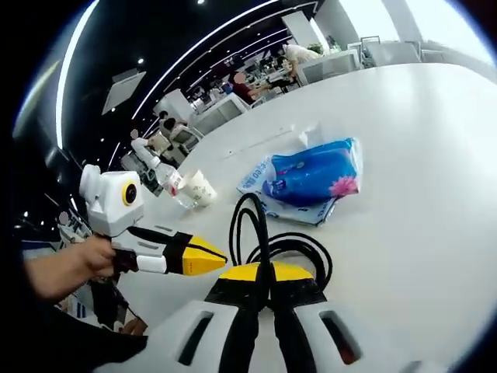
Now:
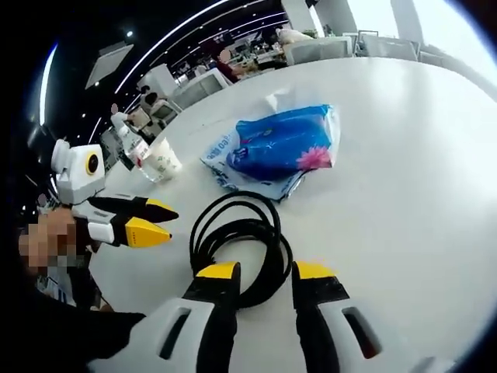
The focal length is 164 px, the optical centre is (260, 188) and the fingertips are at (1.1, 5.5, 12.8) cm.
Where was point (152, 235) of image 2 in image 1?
[211, 264]
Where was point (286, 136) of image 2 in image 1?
[317, 168]
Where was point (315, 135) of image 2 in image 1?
[343, 167]
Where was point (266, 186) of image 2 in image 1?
[303, 212]
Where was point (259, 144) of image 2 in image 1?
[295, 177]
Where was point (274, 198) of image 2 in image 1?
[312, 222]
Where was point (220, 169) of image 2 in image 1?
[258, 197]
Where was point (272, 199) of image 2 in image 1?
[310, 223]
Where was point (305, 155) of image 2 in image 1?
[336, 184]
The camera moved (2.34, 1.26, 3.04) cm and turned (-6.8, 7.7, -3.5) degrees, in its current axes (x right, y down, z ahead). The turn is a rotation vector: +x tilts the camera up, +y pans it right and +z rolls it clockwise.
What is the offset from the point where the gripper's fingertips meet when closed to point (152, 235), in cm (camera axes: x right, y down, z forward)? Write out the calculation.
In image 1: (211, 264)
Lens distortion: too large to triangulate
Estimated depth ~ 13.9 cm
Right of the camera ~ -11.3 cm
Down from the camera ~ 4.9 cm
Offset = (right, down, depth) - fingertips = (-11.3, 4.9, 13.9) - (1.1, 5.5, 12.8) = (-12.4, -0.6, 1.1) cm
Is that point where the fingertips would close? no
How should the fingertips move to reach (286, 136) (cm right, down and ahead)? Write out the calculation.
In image 1: (317, 168)
Lens distortion: too large to triangulate
Estimated depth ~ 18.2 cm
Right of the camera ~ 3.0 cm
Down from the camera ~ -6.1 cm
Offset = (right, down, depth) - fingertips = (3.0, -6.1, 18.2) - (1.1, 5.5, 12.8) = (1.9, -11.6, 5.4) cm
Is that point where the fingertips would close? no
